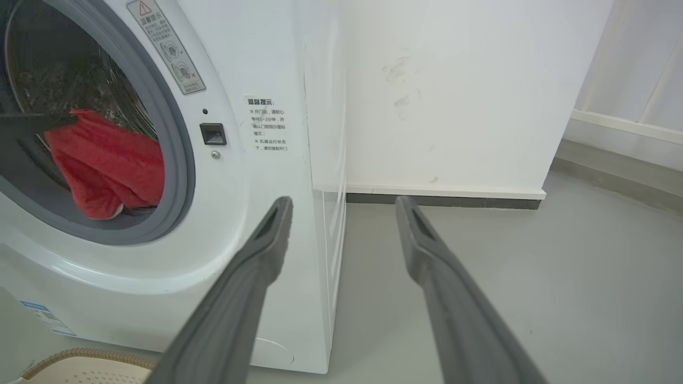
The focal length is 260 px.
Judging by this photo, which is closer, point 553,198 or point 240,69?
point 240,69

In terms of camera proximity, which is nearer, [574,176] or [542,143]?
[542,143]

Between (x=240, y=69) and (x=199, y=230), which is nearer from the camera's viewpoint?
(x=240, y=69)

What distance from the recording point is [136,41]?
0.227 meters

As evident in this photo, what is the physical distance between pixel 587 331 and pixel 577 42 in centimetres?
69.9

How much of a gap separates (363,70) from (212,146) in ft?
1.958

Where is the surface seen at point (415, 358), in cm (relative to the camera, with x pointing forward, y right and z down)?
(52.8, 15.4, 34.6)

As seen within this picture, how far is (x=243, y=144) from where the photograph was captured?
24.6cm

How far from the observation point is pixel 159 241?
362mm

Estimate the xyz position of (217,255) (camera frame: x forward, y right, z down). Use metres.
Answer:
(0.353, -0.164, 0.090)

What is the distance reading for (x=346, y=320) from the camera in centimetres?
60.7

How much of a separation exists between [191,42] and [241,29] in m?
0.057

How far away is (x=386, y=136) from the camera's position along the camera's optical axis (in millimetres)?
847

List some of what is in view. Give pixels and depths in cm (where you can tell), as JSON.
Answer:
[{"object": "white wall", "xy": [453, 96], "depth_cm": 75.6}, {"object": "pale railing", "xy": [656, 92]}]

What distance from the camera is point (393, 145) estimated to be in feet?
2.821

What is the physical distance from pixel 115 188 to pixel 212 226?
0.535 ft

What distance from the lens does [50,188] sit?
381mm

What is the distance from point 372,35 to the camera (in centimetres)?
70.4
